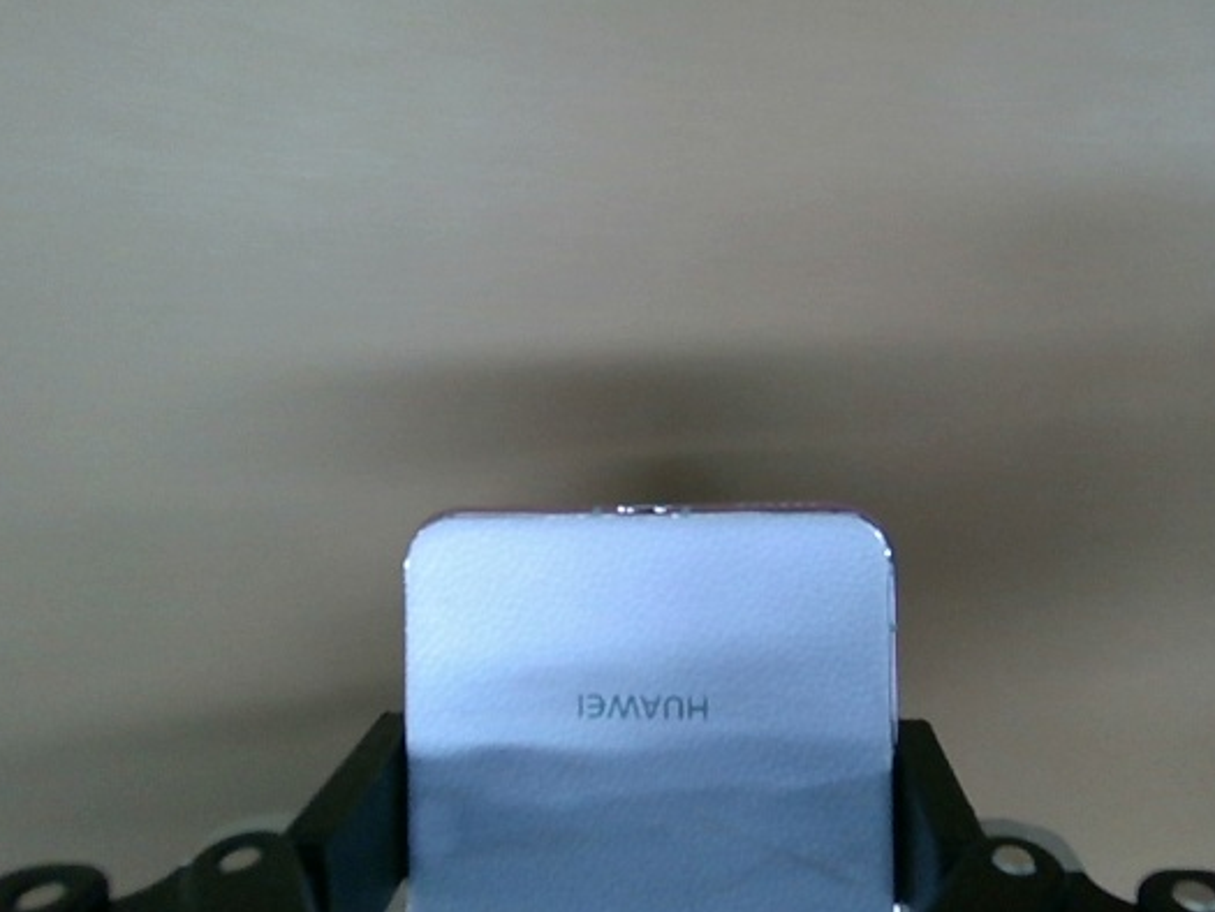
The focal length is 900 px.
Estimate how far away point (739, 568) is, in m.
0.135
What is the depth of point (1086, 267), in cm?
29.8
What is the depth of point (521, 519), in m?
0.138
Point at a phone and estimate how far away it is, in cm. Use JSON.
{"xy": [653, 711], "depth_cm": 13.2}
